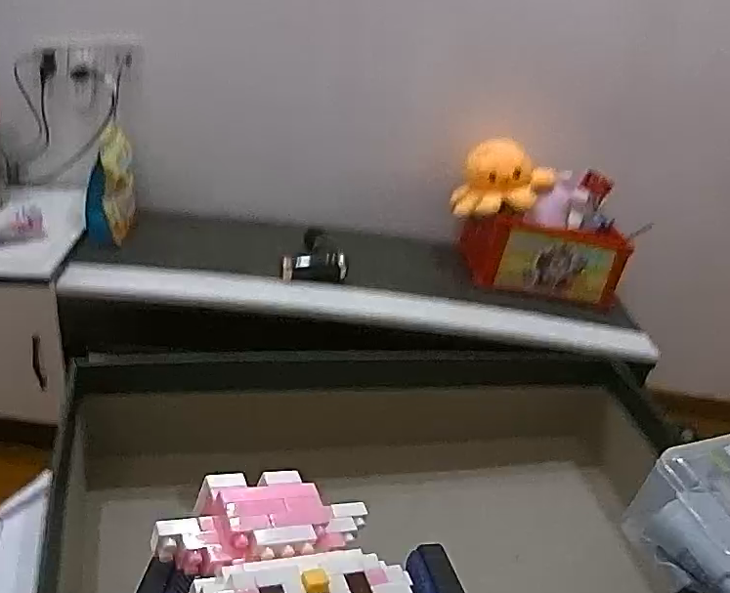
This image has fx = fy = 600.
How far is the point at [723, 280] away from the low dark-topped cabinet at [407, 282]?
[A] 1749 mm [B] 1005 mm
[B] 1005 mm

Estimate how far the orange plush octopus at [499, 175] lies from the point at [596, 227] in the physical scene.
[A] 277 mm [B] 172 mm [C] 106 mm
[A] 277 mm

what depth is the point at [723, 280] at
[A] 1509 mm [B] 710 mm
[A] 1509 mm

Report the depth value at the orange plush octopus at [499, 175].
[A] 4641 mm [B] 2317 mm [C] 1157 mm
[C] 1157 mm

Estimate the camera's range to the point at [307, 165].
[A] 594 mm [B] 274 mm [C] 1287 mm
[C] 1287 mm

